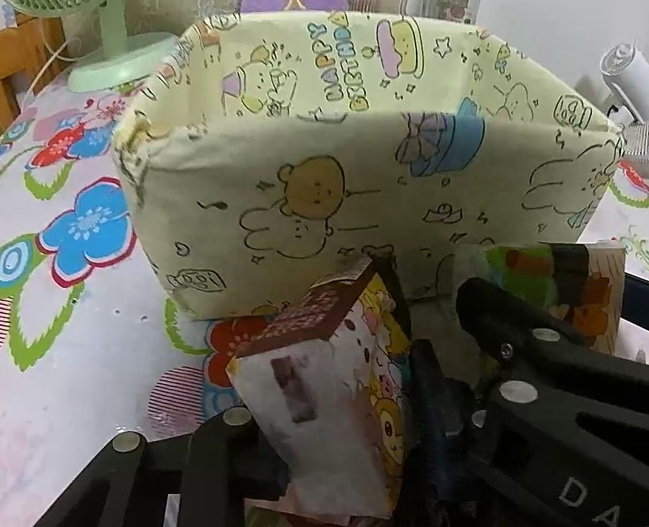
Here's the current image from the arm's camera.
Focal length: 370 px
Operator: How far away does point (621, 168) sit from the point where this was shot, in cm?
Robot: 28.1 centimetres.
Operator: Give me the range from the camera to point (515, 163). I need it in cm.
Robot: 11.1 centimetres.
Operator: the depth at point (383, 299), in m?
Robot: 0.111 metres.
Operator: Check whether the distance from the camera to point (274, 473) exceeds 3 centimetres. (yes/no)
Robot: Yes.
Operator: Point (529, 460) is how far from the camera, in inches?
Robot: 2.1 inches.
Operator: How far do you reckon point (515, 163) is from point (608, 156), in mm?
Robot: 49 millimetres.
